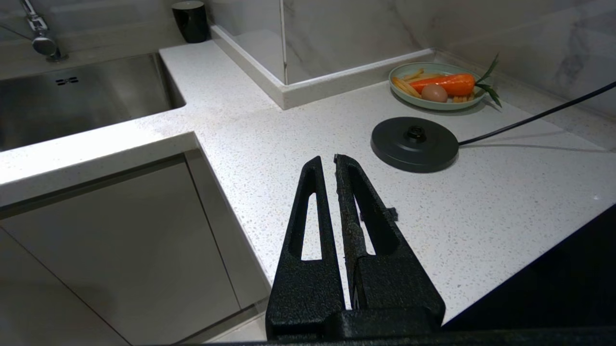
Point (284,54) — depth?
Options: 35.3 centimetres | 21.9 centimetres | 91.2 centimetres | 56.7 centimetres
56.7 centimetres
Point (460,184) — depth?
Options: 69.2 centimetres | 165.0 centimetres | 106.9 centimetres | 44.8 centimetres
44.8 centimetres
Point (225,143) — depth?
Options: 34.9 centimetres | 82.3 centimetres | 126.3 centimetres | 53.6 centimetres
53.6 centimetres
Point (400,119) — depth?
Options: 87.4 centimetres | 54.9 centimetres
54.9 centimetres
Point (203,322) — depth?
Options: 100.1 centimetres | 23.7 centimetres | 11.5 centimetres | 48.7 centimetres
100.1 centimetres
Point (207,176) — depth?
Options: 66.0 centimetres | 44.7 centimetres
66.0 centimetres
